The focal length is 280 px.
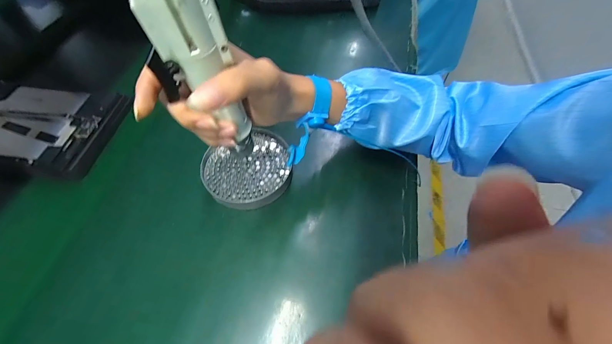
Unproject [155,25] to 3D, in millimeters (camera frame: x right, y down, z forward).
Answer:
(-86, -83, 162)

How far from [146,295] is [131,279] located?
0.027 metres

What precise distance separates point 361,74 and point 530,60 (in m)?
1.018

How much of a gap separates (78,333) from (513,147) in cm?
49.2

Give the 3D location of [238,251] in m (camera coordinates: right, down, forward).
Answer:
(-0.089, 0.105, 0.377)

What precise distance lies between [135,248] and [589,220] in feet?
1.578

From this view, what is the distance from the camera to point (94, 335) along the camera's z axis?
0.305 metres

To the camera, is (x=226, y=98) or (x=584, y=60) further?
(x=584, y=60)

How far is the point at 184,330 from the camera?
327 millimetres

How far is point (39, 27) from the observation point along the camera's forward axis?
84.0cm

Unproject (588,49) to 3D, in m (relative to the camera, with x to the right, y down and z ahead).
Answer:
(0.869, -0.377, 0.870)

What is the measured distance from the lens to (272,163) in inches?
14.41

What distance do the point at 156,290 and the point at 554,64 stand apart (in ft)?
4.165

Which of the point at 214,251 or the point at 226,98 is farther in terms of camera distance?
the point at 214,251

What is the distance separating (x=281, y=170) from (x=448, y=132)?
20.6cm

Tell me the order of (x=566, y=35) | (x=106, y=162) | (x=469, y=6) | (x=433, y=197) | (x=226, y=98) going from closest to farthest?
(x=226, y=98) < (x=106, y=162) < (x=566, y=35) < (x=469, y=6) < (x=433, y=197)

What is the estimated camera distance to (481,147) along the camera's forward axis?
0.304 m

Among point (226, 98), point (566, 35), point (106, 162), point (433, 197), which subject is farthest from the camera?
point (433, 197)

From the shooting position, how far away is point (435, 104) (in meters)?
0.308

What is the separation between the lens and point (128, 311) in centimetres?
32.9

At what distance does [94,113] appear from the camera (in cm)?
41.2

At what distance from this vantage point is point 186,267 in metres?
0.372

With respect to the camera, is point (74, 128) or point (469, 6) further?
point (469, 6)
